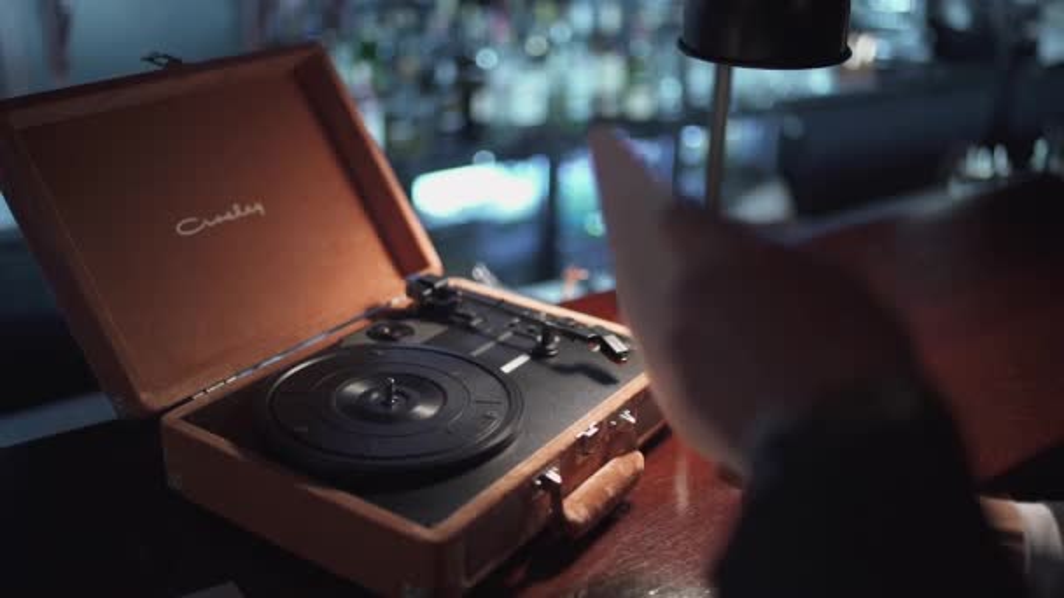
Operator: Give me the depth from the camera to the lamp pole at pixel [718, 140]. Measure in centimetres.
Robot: About 142.6 centimetres from the camera.
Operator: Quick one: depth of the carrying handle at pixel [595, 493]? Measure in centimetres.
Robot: That's 125.3 centimetres.
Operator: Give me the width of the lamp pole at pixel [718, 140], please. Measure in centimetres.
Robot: 1.5 centimetres
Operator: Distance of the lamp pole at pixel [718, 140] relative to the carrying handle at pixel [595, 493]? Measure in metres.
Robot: About 0.345 metres, straight-line.
